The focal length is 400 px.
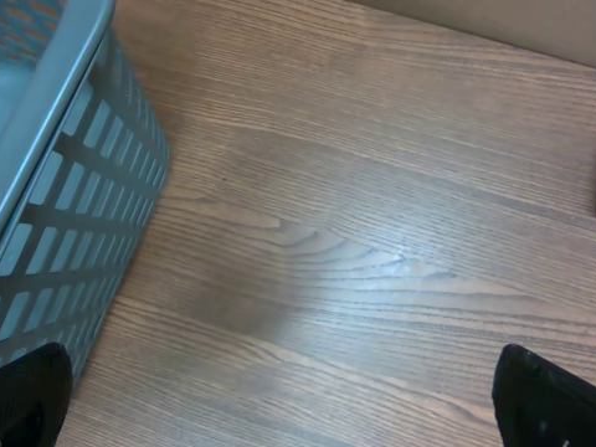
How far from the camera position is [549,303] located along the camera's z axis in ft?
1.387

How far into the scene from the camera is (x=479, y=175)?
0.435 metres

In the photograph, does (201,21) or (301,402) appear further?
(201,21)

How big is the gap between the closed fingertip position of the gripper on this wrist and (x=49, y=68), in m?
0.141

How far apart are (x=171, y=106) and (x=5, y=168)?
0.307 meters

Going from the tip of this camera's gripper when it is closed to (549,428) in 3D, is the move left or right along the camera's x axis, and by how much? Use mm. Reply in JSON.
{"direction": "right", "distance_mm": 51}

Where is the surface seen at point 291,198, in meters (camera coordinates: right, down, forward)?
(-0.008, -0.027, 0.425)

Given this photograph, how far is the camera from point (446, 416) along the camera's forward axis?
40.7cm

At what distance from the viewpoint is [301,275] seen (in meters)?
0.417

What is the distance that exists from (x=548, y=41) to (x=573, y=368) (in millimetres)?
337

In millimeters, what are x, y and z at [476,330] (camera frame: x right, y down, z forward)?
(180, 109, 417)

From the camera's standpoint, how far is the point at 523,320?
0.420 m

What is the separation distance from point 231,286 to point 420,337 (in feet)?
0.652

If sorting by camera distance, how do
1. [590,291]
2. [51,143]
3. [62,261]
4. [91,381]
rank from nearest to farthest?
[51,143], [62,261], [91,381], [590,291]

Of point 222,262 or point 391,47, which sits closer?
point 222,262

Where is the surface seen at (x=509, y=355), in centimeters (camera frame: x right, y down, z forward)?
(4.5, 2.8, 8.8)

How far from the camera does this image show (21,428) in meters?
0.077

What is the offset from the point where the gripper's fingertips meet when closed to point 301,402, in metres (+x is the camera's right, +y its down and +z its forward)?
(0.009, 0.146, 0.308)

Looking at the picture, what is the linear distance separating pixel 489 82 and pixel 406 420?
366mm

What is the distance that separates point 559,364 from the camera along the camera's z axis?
41.6 cm

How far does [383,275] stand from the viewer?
16.52 inches

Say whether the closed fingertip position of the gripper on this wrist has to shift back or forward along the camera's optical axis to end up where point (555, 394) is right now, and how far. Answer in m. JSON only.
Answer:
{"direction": "back", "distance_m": 0.021}

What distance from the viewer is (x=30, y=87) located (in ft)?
0.489

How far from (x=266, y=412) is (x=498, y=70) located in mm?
439

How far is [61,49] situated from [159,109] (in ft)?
0.958

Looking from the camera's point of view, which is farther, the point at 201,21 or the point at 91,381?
the point at 201,21

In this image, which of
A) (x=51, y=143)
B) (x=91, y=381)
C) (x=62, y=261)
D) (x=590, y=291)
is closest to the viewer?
(x=51, y=143)
